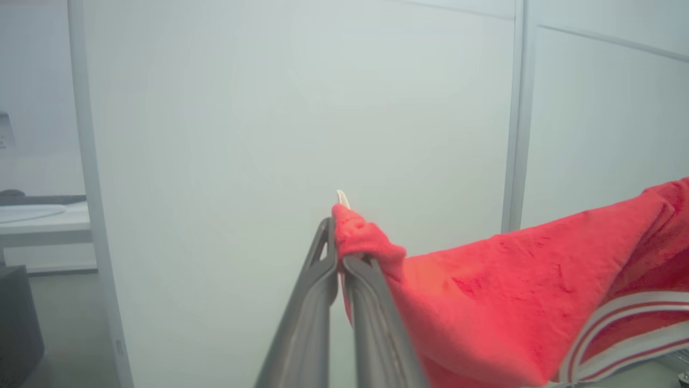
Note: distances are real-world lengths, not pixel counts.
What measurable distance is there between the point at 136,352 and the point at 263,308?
0.275 meters

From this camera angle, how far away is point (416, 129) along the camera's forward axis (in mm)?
548

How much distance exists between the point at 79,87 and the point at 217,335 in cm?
53.6

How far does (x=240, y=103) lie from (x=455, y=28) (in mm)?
459

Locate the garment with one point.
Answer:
(512, 291)

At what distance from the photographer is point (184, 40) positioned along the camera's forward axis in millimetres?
445

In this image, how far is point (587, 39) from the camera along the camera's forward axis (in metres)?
0.599

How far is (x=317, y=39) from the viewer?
1.612 feet

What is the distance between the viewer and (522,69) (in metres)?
0.582

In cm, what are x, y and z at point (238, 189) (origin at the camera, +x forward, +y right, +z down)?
(51.8, -20.3, -3.3)

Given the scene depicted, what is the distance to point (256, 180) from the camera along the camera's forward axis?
521mm

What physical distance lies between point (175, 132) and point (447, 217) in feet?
1.886

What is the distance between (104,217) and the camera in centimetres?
47.7

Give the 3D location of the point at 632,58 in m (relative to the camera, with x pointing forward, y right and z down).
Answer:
(0.643, 0.764, -0.390)

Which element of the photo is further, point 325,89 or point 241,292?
point 241,292

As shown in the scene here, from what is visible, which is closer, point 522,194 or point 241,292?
point 241,292

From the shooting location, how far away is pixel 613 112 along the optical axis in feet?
2.216

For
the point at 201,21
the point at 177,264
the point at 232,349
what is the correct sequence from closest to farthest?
the point at 201,21 < the point at 177,264 < the point at 232,349
